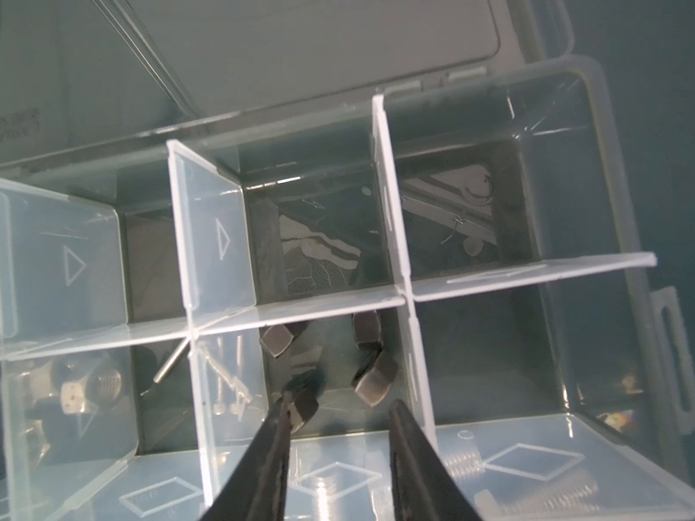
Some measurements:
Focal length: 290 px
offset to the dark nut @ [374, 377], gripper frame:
Right: 1.8cm, then down: 2.1cm, then forward: 3.4cm
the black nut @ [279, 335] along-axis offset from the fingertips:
4.0cm
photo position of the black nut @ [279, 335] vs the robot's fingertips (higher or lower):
Higher
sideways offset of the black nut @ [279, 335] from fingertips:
Left: 2.5cm
